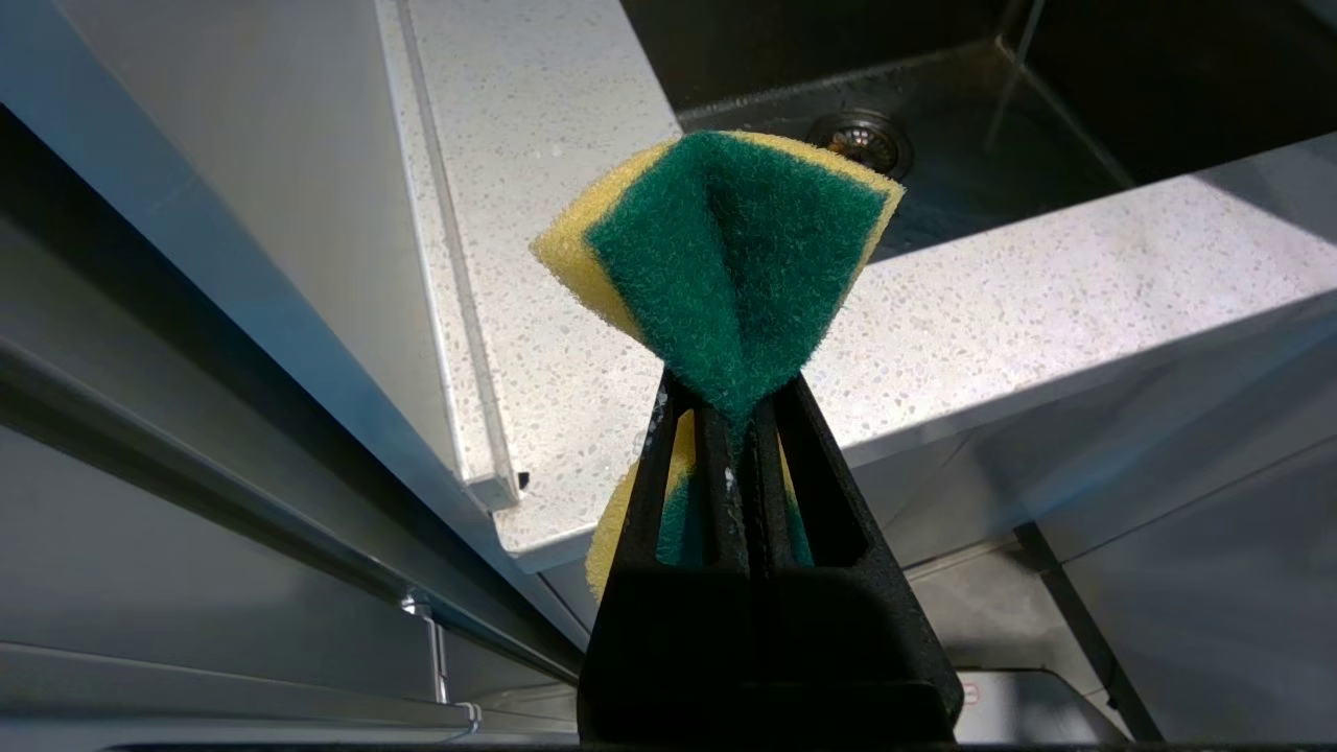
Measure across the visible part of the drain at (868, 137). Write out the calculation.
Physical size ≈ 11.0 cm
Edge pixels: (821, 118), (911, 156)
Size in pixels = √((911 − 821)² + (156 − 118)²) = 98 px
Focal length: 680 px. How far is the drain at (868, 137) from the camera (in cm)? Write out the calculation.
Distance from the camera = focal length × physical size ÷ size in pixels = 680 × 11.0 ÷ 98 = 76.3 cm
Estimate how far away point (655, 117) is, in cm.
45.4
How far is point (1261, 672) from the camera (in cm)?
74.2
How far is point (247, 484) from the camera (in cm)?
20.1
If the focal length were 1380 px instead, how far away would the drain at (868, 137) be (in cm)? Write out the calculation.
Distance from the camera = focal length × physical size ÷ size in pixels = 1380 × 11.0 ÷ 98 = 154.9 cm
